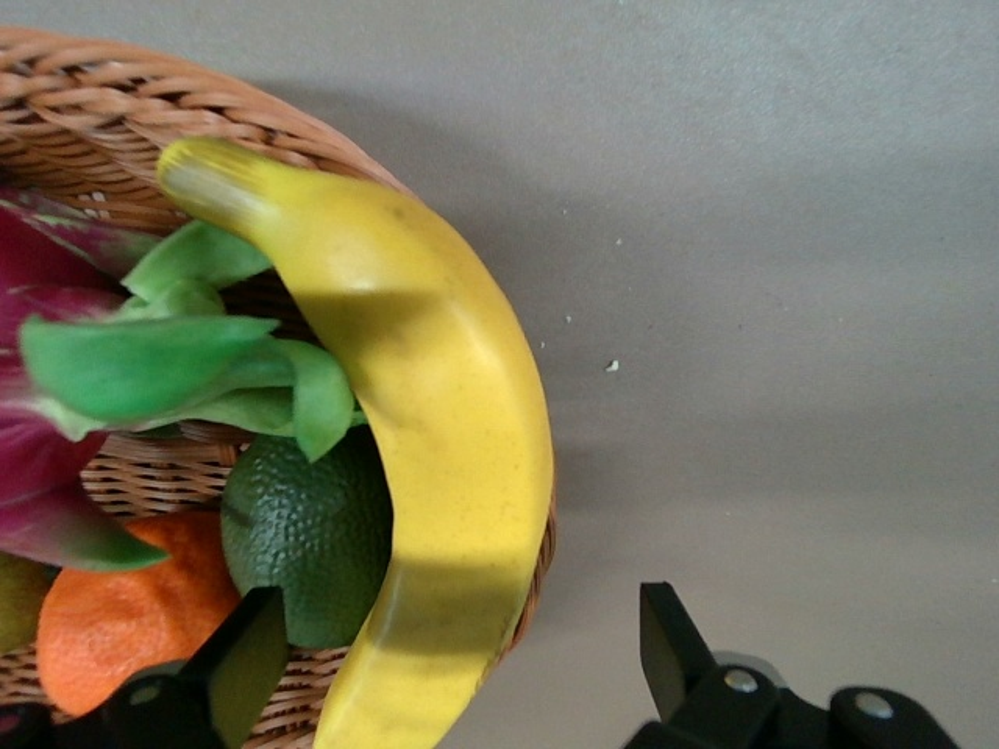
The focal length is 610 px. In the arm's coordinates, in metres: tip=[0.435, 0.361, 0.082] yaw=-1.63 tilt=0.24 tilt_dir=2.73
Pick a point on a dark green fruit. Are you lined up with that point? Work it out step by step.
Dark green fruit: pixel (312, 532)
Spot straight below the gripper: (463, 596)
Offset right in the picture ≈ -0.045 m
Offset up in the picture ≈ 0.010 m
Picture right, in the arm's axes = (cos(yaw), sin(yaw)) = (cos(-1.63), sin(-1.63)) = (-0.059, -0.998)
Picture up, in the arm's axes = (-sin(yaw), cos(yaw)) = (0.998, -0.059)
Move = offset right × picture right + offset up × picture up = -0.045 × (-0.059, -0.998) + 0.010 × (0.998, -0.059) = (0.013, 0.044) m
Goal = tip + move = (0.435, 0.361) + (0.013, 0.044) = (0.448, 0.405) m
Length of the move = √(0.013² + 0.044²) = 0.046 m
Lined up (within 0.02 m)? 0.046 ≥ 0.02, so no
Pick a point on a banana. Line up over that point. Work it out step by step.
Banana: pixel (430, 453)
Spot straight below the gripper: (463, 596)
Offset right in the picture ≈ -0.001 m
Offset up in the picture ≈ 0.055 m
Picture right, in the arm's axes = (cos(yaw), sin(yaw)) = (cos(-1.63), sin(-1.63)) = (-0.059, -0.998)
Picture up, in the arm's axes = (-sin(yaw), cos(yaw)) = (0.998, -0.059)
Move = offset right × picture right + offset up × picture up = -0.001 × (-0.059, -0.998) + 0.055 × (0.998, -0.059) = (0.055, -0.002) m
Goal = tip + move = (0.435, 0.361) + (0.055, -0.002) = (0.490, 0.359) m
Length of the move = √(0.055² + (-0.002)²) = 0.055 m
Lined up already (within 0.02 m)? 0.055 ≥ 0.02, so no
